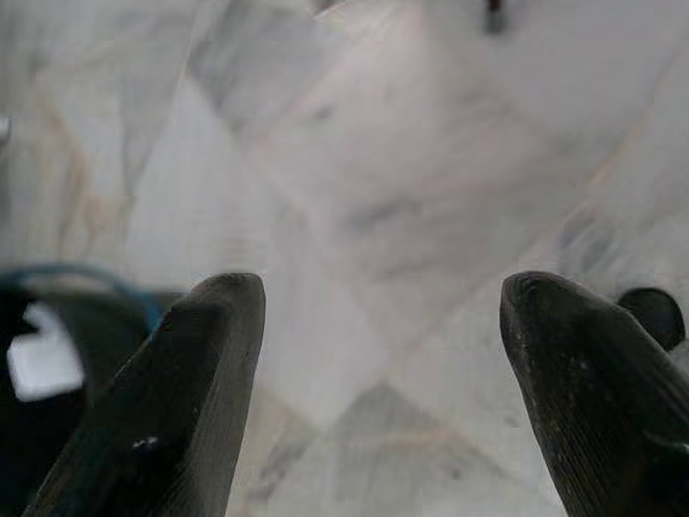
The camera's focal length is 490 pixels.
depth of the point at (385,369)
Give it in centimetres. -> 68.2
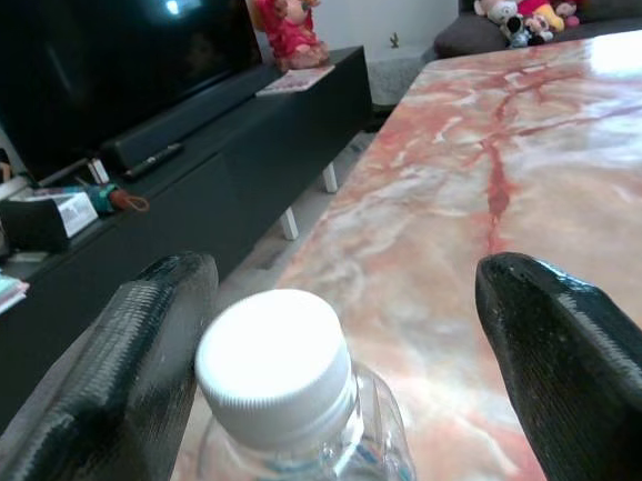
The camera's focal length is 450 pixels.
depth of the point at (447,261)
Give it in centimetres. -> 31.1
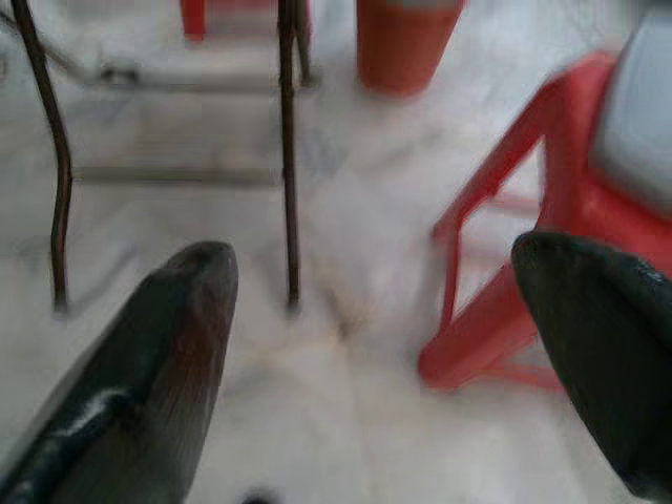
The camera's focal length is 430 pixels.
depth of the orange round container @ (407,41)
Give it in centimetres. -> 88.7
